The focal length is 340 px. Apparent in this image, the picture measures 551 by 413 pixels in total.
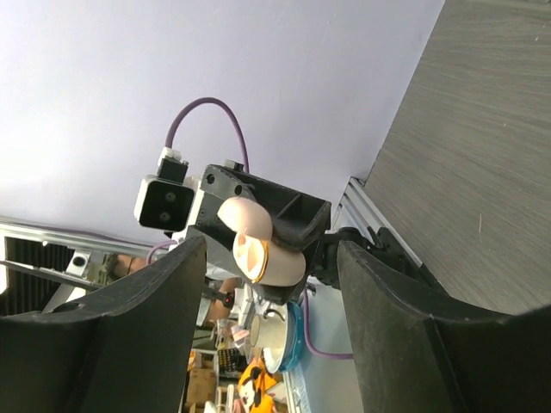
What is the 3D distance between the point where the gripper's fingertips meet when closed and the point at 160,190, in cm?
16.5

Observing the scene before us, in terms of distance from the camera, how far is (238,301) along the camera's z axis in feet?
4.91

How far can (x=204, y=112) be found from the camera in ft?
2.25

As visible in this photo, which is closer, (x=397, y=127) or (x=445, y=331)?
(x=445, y=331)

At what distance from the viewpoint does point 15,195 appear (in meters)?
0.71

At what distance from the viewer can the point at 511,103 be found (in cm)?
40.5

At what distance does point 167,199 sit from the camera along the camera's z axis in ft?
0.94

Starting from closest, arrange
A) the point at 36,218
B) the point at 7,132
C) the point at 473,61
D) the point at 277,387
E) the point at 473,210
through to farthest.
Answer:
the point at 473,210
the point at 473,61
the point at 7,132
the point at 36,218
the point at 277,387

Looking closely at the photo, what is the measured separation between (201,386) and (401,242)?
3896 millimetres

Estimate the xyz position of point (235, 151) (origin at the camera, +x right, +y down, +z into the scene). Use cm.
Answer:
(-9.0, -11.8, 73.3)

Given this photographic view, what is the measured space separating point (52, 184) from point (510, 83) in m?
0.83

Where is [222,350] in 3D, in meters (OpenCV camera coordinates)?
(-0.652, 1.733, 4.025)

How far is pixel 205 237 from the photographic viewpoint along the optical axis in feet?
0.85

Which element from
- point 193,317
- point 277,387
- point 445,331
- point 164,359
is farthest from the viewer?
point 277,387

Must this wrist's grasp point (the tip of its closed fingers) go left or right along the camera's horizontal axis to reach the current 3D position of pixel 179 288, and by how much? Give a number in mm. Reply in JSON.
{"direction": "left", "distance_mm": 29}

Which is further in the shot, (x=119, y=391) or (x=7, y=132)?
(x=7, y=132)

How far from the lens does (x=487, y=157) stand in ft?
1.39

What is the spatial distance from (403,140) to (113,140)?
1.872 ft

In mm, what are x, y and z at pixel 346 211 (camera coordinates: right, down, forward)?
(162, 12, 784)

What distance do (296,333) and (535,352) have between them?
2.797 feet

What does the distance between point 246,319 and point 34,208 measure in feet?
3.22

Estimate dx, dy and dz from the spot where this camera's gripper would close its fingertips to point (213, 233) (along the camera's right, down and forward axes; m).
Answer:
(-0.047, 0.003, 0.114)

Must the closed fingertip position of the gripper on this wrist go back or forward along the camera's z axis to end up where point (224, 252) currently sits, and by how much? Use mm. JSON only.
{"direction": "forward", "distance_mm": 90}

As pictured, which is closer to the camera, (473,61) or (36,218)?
(473,61)

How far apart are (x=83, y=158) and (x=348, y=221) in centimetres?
58.3

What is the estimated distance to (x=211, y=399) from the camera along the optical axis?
11.928ft

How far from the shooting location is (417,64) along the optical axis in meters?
0.63
